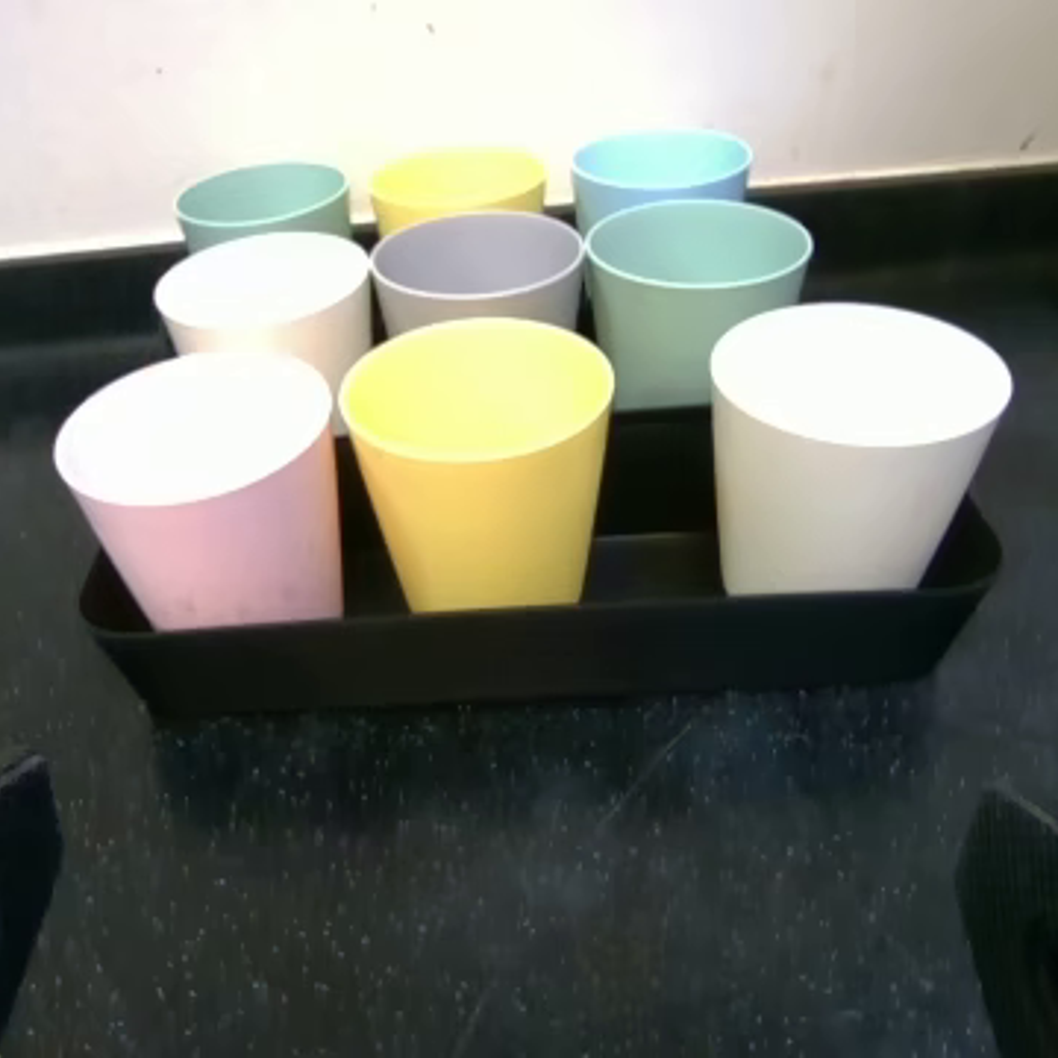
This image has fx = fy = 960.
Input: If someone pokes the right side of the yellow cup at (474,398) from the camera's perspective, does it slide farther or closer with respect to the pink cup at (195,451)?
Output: closer
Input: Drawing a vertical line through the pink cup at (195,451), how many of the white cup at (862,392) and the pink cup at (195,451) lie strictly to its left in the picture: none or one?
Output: none
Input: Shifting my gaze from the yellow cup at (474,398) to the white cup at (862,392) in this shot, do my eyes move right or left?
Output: right
